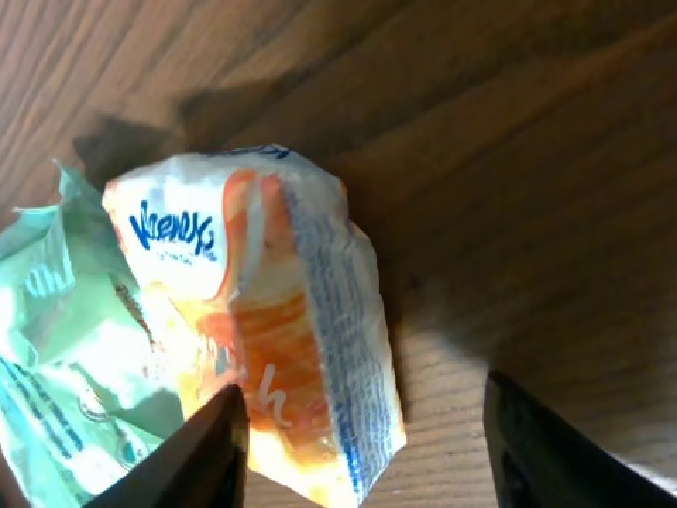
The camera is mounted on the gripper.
What's the z-distance of the spot at pixel column 408, row 438 from the camera? Tell me briefly.
Answer: Depth: 11.5 cm.
What's the z-distance of the spot at pixel column 90, row 452 from the camera? Tell me briefly.
Answer: Depth: 12.6 cm.
What's the z-distance of the spot at pixel column 600, row 295 from the camera? Tell me briefly.
Answer: Depth: 7.9 cm.
What's the z-distance of the spot at pixel column 268, row 48 from the camera? Tell me briefly.
Answer: Depth: 9.8 cm.
